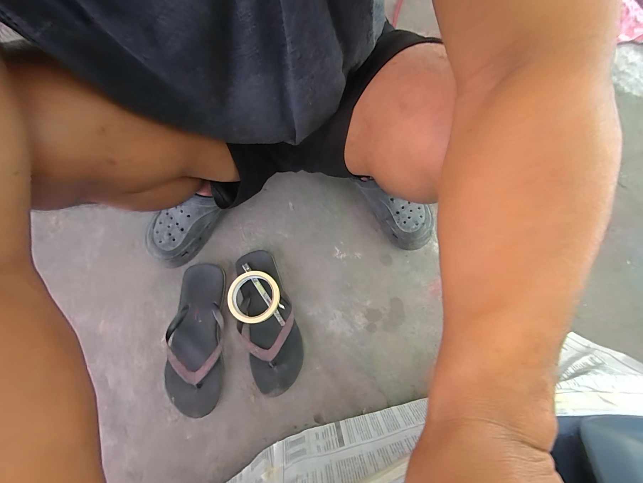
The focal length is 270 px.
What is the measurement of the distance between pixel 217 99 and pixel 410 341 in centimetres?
52.1

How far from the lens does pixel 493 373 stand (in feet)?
0.450

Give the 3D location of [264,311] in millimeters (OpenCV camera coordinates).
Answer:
(-109, 133, 522)

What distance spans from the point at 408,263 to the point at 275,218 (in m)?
0.314

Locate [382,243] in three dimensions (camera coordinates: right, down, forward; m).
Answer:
(0.136, 0.004, 0.606)

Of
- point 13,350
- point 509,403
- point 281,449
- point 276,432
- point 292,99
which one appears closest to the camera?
point 509,403

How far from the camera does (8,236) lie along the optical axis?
0.185 m

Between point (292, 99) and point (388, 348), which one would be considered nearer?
point (292, 99)

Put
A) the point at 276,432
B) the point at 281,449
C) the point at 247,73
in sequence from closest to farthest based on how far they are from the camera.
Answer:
the point at 247,73
the point at 281,449
the point at 276,432

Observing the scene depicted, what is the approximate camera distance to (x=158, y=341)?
532 millimetres

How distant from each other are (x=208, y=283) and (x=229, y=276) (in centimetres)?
4.3

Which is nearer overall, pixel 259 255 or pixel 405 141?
pixel 405 141

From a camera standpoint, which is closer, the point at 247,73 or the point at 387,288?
the point at 247,73

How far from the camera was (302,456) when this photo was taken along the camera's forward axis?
1.308ft

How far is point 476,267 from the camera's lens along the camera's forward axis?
156mm

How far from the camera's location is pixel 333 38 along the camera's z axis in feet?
0.766

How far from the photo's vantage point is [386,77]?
0.294 metres

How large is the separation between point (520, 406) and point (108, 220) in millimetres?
768

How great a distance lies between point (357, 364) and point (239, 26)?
53.0 cm

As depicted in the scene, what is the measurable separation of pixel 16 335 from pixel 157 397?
1.338 ft

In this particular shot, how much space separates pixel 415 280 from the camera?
584mm

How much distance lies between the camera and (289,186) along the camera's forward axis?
64.8cm

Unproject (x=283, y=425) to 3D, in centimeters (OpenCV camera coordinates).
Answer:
(-6.8, 33.1, 49.2)
